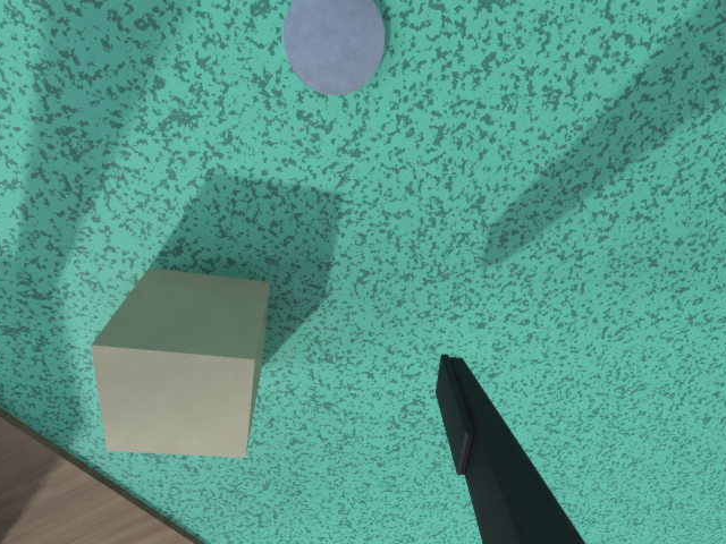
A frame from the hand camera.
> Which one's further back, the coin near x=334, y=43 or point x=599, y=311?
point x=599, y=311
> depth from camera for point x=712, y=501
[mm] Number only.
173
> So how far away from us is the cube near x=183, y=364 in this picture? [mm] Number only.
76
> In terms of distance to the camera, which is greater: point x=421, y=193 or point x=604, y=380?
point x=604, y=380
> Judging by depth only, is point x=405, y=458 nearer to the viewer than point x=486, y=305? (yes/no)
no
